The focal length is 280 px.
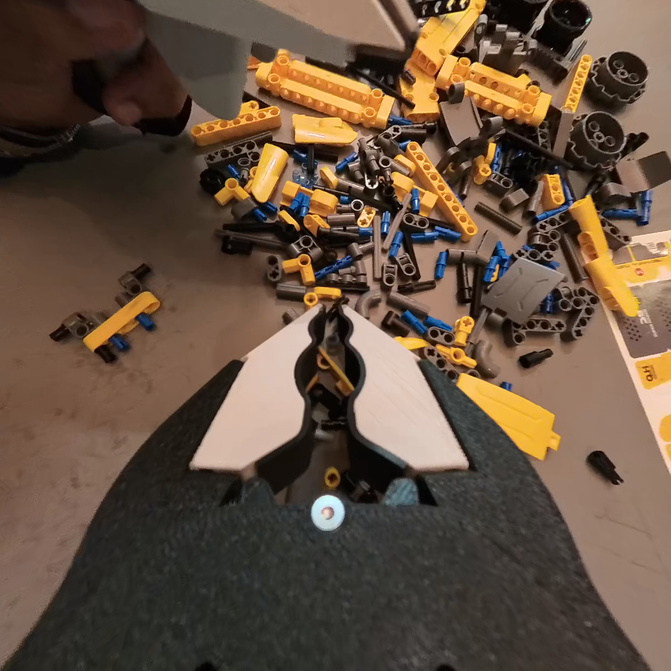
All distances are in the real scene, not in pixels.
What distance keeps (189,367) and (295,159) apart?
141 millimetres

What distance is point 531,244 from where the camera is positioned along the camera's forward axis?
17.1cm

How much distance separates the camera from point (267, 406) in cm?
7.9

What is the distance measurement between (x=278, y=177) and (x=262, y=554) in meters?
0.181

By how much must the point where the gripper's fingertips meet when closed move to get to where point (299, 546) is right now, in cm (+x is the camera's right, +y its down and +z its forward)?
(-0.6, 5.0, -10.5)

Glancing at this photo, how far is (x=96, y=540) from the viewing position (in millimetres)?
52

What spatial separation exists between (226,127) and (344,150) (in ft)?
0.238

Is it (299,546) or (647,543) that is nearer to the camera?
(299,546)

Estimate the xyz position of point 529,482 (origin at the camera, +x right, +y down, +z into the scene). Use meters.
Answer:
(0.042, 0.032, 0.061)

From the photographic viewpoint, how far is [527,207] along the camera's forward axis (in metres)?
0.176

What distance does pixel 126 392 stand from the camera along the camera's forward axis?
0.144 metres

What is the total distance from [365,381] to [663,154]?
9.58 inches

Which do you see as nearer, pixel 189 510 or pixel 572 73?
pixel 189 510

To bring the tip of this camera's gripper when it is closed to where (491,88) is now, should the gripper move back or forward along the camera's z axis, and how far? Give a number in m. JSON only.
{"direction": "forward", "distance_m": 0.035}

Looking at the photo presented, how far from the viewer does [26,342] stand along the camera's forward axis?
145 mm

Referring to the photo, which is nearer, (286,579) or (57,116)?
(286,579)

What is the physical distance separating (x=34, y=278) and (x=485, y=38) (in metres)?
0.332

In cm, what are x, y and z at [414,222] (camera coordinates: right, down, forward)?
(4.6, -6.7, 16.6)

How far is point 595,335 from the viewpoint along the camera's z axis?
0.167 metres

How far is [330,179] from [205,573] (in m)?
0.180

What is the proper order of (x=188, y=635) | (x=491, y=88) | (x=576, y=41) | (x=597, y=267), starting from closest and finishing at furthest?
1. (x=188, y=635)
2. (x=597, y=267)
3. (x=491, y=88)
4. (x=576, y=41)

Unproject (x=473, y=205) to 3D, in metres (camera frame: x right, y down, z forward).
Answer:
(0.088, -0.083, 0.180)

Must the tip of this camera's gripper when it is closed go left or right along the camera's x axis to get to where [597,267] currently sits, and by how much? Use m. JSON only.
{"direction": "right", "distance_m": 0.156}

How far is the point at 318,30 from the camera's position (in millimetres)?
66

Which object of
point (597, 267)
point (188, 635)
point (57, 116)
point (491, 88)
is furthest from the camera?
point (491, 88)

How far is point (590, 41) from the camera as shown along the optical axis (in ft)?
0.708

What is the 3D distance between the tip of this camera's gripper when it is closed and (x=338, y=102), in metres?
0.137
